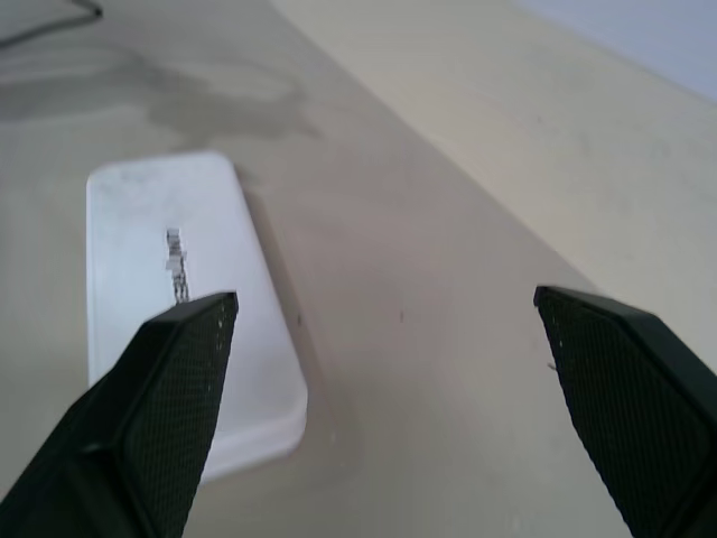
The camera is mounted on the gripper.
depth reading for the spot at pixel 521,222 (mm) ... 313
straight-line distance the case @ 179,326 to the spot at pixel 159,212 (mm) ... 200
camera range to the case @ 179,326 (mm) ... 73
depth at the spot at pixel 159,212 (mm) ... 251
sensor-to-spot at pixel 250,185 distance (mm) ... 297
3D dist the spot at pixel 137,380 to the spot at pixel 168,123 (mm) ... 318
